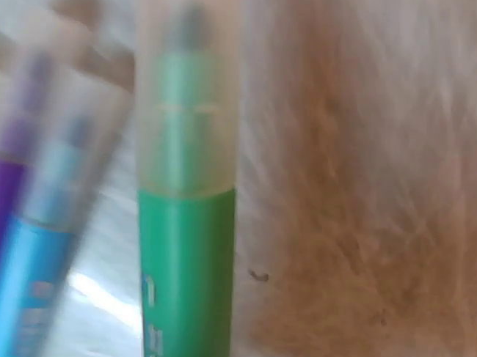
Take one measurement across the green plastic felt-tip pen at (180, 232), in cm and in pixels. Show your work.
Physical span ≈ 1.4 cm
Endpoints: (140, 232), (234, 234)
Apparent span = √((234 - 140)² + (234 - 232)²) = 94 px
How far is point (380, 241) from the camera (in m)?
0.103
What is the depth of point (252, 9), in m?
0.104
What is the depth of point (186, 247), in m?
0.072
